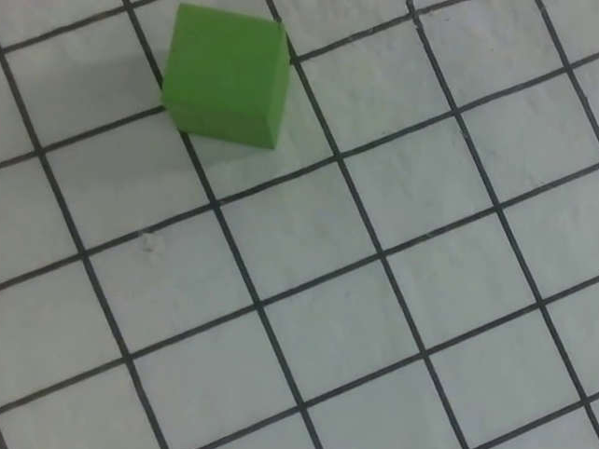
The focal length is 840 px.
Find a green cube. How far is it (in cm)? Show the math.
Location: (228, 76)
Endpoints: (214, 139), (238, 13)
Size in pixels = sqrt((238 - 214)^2 + (139 - 13)^2) = 128 px
Real size: about 4.5 cm
Distance from the camera = focal length * real size / size in pixels = 840 * 4.5 / 128 = 29.5 cm
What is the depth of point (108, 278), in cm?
29.9
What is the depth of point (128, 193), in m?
0.303
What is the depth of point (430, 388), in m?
0.308
